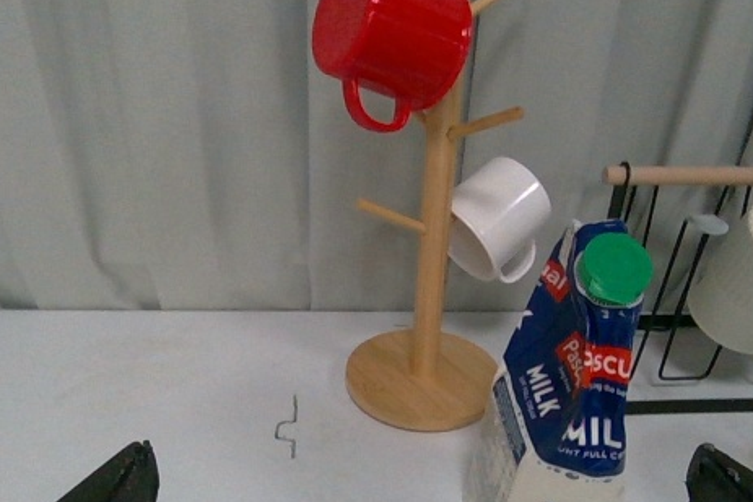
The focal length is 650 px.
**With the camera's leftward direction counted as positive, is the sideways correction the gripper needs to line up with the cup at (501, 205) positive or negative?
A: negative B: positive**
A

**Which direction, left or right, would the wooden mug tree at (422, 379) need to go to end up on the other side of the green cap at (613, 268) as seen by the camera?
A: left B: right**
B

**If this picture were rotated 90 degrees clockwise, which of the cup at (501, 205) or the wooden mug tree at (422, 379) would be further left?
A: the cup B: the wooden mug tree**
B

**Suppose a person claims the wooden mug tree at (422, 379) is closer to the lens than the green cap at (613, 268). Is that person wrong or right?
A: right B: wrong**
B

**Cutting a taut straight cable from the camera to each object, which object, the cup at (501, 205) or the green cap at (613, 268), gets the longer cable?
A: the cup B: the green cap**
A

**If the image were spun a whole turn in its own plane, would the wooden mug tree at (422, 379) lie to the left or right of the green cap at (613, 268)?
A: right B: left**
B

